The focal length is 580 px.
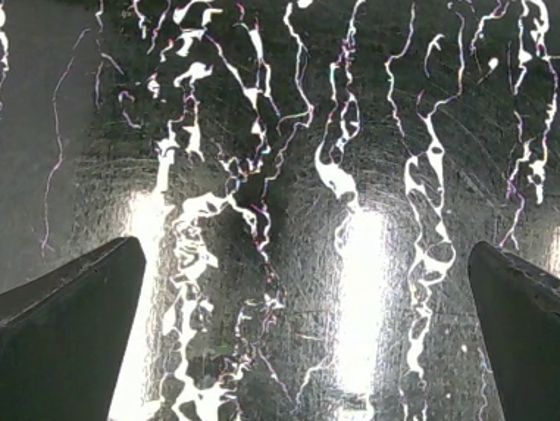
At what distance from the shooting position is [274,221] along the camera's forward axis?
0.338m

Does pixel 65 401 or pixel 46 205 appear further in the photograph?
pixel 46 205

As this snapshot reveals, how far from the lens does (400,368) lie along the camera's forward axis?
1.128ft

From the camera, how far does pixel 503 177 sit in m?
0.345

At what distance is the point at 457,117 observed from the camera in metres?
0.343

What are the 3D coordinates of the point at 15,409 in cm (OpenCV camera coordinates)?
(-4.1, 3.1, 9.2)

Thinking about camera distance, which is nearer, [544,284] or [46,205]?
[544,284]

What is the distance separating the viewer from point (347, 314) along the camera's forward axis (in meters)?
0.341

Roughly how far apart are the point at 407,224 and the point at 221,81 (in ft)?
0.457

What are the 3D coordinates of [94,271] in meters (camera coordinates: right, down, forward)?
(-0.039, 0.013, 0.123)

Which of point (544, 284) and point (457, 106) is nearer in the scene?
point (544, 284)

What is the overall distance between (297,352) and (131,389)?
0.097m

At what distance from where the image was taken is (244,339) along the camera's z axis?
1.110 feet

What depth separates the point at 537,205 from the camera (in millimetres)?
346

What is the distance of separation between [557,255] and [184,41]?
0.858 feet

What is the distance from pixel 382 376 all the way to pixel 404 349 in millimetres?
20

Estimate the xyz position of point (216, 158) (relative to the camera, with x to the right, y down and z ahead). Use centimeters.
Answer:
(-3.6, -3.1, 33.6)

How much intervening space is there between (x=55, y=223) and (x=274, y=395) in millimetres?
160

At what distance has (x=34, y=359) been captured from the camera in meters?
0.097

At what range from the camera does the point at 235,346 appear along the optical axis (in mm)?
338

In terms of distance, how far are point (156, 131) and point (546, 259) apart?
248mm
